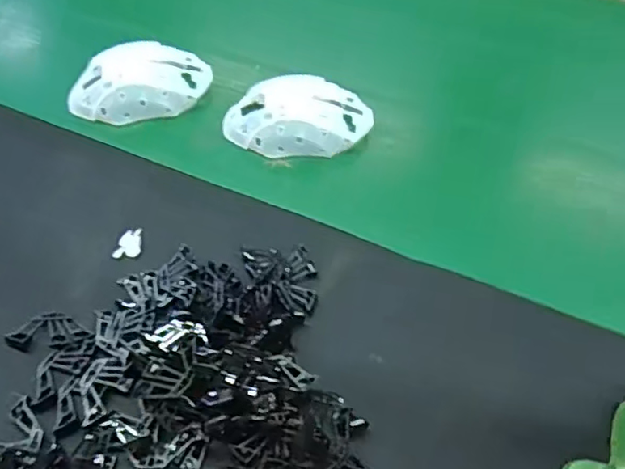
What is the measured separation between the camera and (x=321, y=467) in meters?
0.330

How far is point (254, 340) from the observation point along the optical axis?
0.348m

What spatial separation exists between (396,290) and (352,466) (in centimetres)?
11.5

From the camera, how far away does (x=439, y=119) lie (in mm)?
951

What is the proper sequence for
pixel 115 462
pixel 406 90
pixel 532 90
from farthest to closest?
1. pixel 406 90
2. pixel 532 90
3. pixel 115 462

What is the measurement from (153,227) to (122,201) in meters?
0.033

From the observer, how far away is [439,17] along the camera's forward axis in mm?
885

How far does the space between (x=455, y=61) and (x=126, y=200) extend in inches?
25.22

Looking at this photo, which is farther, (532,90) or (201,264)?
(532,90)

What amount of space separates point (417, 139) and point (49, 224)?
682 mm

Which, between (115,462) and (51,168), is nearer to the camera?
(115,462)

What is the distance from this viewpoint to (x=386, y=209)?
3.423 ft

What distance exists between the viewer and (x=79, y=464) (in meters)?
0.326

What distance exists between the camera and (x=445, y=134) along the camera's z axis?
37.63 inches

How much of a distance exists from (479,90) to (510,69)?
0.171 ft

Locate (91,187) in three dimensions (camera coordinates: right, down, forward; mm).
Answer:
(-161, -35, 428)

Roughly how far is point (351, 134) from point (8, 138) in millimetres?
269

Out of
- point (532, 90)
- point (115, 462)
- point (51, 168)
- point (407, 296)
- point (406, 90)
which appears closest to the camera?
point (115, 462)

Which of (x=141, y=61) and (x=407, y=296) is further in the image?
(x=141, y=61)

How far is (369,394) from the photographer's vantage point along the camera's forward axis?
358mm

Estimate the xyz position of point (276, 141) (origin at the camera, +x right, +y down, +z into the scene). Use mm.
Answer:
(-28, -73, 463)

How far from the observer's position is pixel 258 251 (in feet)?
1.321

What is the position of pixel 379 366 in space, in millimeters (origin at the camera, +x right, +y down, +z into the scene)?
(41, 81, 367)
